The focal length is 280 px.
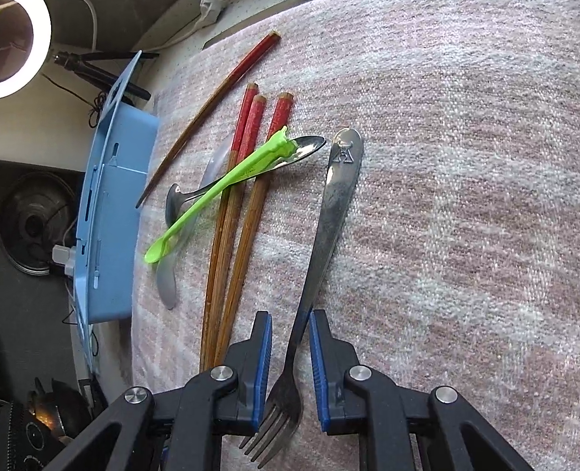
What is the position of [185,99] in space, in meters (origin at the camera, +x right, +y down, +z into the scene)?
(-0.096, -0.127, 0.227)

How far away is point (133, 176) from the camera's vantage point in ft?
0.861

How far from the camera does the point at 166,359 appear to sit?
21.0cm

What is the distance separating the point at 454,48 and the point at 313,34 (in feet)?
0.277

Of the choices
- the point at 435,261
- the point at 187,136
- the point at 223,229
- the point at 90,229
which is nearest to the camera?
the point at 435,261

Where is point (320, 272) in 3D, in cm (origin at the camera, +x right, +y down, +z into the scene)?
(1.3, 1.5, 11.8)

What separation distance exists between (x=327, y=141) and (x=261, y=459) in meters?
0.184

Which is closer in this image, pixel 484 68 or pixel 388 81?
pixel 484 68

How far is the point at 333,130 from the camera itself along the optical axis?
121 mm

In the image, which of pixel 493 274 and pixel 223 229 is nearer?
pixel 493 274

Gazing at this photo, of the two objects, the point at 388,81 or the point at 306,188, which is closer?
the point at 388,81

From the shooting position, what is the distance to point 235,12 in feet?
0.859

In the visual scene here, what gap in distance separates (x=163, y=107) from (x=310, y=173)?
230mm

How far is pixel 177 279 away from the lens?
0.660ft

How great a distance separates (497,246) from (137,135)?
315mm

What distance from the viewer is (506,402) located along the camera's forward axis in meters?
0.061

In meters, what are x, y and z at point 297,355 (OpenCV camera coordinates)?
(0.004, 0.055, 0.122)

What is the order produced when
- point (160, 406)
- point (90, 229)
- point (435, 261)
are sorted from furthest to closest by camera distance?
point (90, 229), point (435, 261), point (160, 406)

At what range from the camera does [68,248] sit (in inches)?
23.81

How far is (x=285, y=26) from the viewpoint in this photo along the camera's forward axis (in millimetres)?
149

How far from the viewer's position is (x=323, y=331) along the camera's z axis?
0.324 feet

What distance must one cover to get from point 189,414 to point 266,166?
0.114 metres

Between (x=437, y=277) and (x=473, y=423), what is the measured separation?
0.051 m
